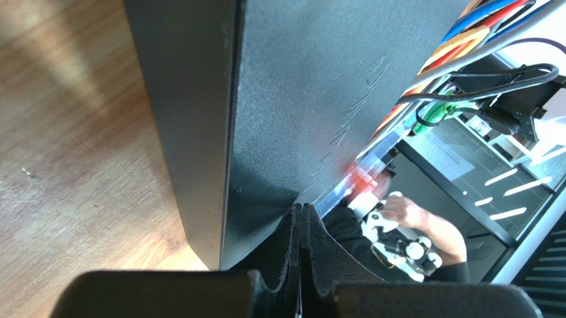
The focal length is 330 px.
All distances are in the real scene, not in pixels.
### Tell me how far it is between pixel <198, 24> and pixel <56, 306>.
Close to 3.5 cm.

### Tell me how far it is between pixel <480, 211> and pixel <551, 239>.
Close to 78.3 cm.

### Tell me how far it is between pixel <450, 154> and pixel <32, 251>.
Close to 499.1 cm.

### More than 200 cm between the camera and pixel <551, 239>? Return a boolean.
True

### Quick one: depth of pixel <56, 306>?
Depth: 3.2 cm.

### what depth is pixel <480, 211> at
401.8 cm or so.

